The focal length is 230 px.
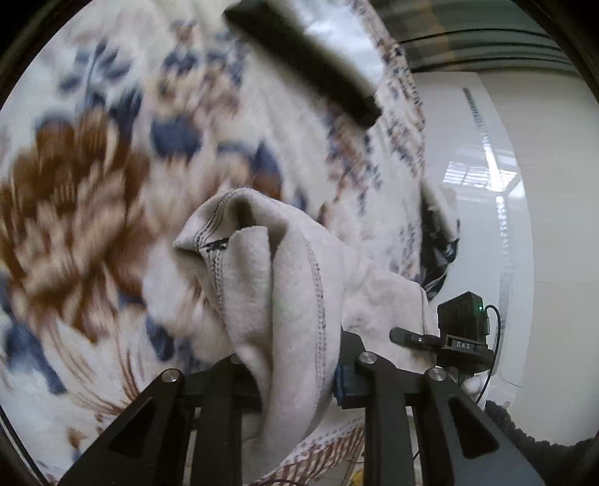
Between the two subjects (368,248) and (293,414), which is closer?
(293,414)

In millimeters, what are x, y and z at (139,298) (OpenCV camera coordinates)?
(-122, 33, 140)

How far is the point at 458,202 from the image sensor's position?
824 millimetres

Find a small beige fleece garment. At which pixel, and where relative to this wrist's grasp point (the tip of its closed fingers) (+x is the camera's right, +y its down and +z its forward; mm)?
[284,262], offset (-5, -32, -46)

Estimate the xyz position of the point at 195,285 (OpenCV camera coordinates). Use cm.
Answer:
(-9.0, 2.7, 18.1)

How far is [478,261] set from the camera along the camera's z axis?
28.36 inches

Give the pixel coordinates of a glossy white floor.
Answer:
(523, 223)

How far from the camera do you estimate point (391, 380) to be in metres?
0.068

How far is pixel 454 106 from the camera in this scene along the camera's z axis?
0.926m

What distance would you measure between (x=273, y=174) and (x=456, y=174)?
3.390 ft

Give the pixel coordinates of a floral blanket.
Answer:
[93,186]

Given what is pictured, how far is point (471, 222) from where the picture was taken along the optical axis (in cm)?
77.1

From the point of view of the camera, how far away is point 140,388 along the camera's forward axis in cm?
13.1

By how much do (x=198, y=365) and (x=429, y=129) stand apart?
1399 mm

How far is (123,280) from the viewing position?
0.425 ft

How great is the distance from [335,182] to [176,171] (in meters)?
0.245

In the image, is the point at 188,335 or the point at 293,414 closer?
the point at 293,414

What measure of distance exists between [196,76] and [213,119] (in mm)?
57

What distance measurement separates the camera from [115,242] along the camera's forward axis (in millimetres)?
124

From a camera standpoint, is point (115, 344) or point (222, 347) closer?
point (115, 344)
